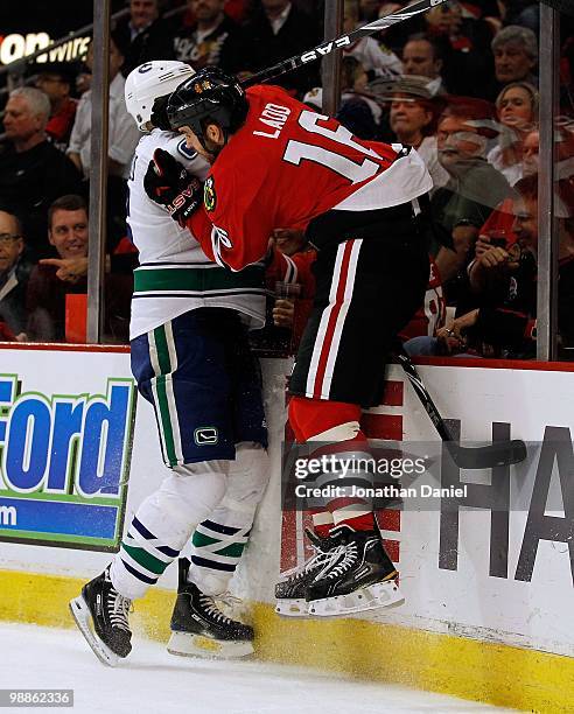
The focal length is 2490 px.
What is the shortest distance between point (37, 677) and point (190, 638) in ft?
2.06

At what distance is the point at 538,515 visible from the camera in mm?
5004

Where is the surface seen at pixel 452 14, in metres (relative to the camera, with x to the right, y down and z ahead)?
(0.55, -1.14, 8.27)

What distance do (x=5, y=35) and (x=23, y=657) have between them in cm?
566

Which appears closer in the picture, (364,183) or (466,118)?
(364,183)

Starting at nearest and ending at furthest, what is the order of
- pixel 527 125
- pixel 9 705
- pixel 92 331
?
1. pixel 9 705
2. pixel 527 125
3. pixel 92 331

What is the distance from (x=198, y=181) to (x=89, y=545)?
1.44m

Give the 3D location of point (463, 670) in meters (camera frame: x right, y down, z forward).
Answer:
(0.37, 0.66, 5.24)

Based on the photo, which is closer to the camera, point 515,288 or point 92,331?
point 515,288

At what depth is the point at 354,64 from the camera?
7.85 meters

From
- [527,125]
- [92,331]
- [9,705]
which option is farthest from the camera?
[92,331]

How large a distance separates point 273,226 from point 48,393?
1.84 meters

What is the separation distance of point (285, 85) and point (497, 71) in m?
0.82

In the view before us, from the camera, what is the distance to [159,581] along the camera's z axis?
21.3ft

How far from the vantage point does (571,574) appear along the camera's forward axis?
4.86 m

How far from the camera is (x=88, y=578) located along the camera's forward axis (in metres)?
6.75

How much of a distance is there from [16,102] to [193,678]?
400cm

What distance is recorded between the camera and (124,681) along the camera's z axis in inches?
219

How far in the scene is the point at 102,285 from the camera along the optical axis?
7.04 meters

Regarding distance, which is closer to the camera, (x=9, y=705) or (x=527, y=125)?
(x=9, y=705)

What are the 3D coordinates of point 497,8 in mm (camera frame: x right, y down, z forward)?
(705, -1166, 8344)

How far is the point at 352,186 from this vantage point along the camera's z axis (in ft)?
17.4

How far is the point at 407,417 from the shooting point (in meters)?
5.51
